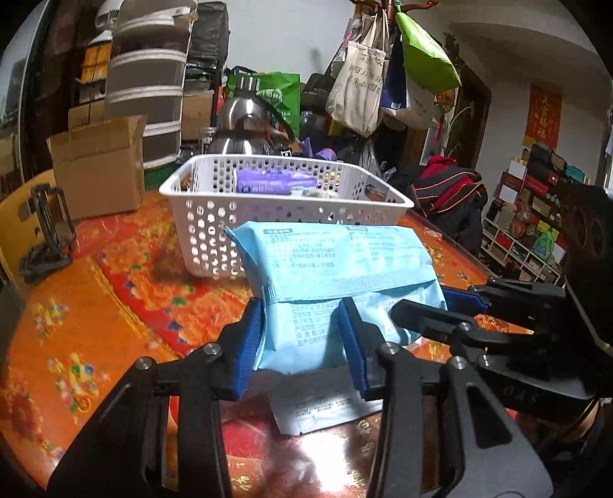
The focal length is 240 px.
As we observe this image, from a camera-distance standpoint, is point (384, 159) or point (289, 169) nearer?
point (289, 169)

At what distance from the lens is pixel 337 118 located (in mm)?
872

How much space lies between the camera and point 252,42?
1029mm

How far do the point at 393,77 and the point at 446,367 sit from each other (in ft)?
3.199

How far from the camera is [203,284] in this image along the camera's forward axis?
28.0 centimetres

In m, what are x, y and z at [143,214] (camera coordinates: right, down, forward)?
(-0.325, -0.057, 0.408)

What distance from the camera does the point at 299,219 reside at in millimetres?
246

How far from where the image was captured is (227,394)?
63mm

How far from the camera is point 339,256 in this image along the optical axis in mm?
137

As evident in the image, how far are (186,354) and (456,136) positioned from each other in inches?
108.14

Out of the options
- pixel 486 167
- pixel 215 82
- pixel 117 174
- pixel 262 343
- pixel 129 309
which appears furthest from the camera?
pixel 486 167

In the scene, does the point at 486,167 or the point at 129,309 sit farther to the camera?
the point at 486,167

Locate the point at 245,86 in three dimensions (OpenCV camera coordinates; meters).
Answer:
(-0.121, -0.341, 0.426)

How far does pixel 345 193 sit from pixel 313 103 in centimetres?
96.2

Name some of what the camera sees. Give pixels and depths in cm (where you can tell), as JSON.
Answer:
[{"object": "white flat packet", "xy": [322, 406], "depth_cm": 15.5}, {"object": "white perforated basket", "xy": [199, 230], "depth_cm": 23.5}, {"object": "light blue soft pack", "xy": [330, 268], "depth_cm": 13.0}, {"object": "cardboard box", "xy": [96, 169]}, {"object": "purple pack", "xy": [268, 180], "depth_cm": 32.5}, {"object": "black stand", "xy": [50, 226]}]

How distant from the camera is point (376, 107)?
0.787 meters

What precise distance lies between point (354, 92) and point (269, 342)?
972mm

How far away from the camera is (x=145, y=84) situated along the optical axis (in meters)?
0.379
